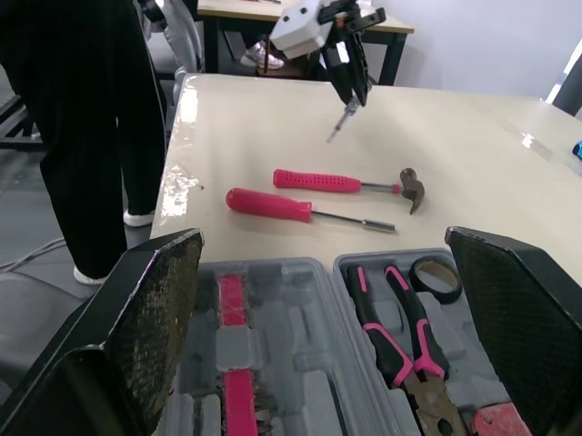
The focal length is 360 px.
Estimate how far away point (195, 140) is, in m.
0.476
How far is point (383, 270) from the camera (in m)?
0.308
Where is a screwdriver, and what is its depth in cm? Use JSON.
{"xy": [241, 200], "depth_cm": 36.0}
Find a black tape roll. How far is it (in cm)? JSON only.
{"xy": [429, 265], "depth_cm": 31.3}
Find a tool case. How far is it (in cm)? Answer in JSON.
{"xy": [306, 349], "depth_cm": 24.1}
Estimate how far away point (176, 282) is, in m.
0.081
